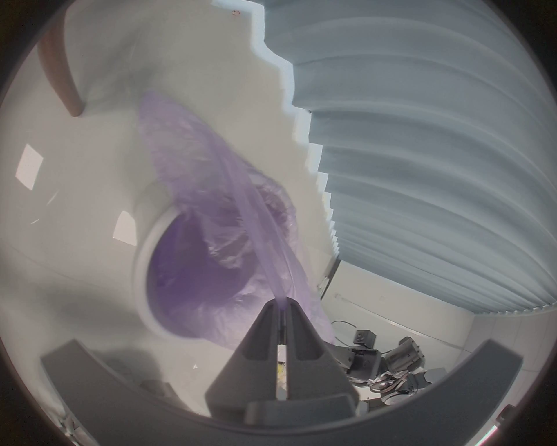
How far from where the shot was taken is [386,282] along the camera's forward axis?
1.98 meters

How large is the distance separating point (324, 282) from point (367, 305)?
0.83 meters

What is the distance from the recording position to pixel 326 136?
0.53 meters

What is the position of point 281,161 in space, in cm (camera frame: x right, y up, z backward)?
(1.1, 23.4, -54.7)

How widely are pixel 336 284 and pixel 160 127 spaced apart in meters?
2.79

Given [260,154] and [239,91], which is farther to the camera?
[260,154]

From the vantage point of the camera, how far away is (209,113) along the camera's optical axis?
0.928 feet

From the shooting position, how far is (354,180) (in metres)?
0.73

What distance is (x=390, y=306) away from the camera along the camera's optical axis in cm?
181.4

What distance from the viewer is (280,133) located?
0.48 metres

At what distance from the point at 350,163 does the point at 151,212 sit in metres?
0.73

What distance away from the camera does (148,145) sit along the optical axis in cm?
21.5

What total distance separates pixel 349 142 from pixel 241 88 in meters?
0.41

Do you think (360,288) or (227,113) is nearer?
(227,113)

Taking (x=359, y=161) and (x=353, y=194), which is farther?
(x=353, y=194)

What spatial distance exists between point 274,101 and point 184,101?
29.1 centimetres

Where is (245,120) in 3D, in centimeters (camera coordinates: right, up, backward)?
(-8.9, 28.2, -36.3)

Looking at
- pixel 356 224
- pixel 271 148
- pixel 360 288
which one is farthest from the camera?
pixel 360 288

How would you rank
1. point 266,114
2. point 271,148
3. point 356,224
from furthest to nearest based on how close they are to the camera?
point 356,224 → point 271,148 → point 266,114

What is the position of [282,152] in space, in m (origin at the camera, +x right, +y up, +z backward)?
(0.018, 0.263, -0.536)

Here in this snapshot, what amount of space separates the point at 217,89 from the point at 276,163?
0.32 m

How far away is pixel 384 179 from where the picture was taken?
545 millimetres

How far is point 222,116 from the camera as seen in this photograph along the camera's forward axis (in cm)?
30.8
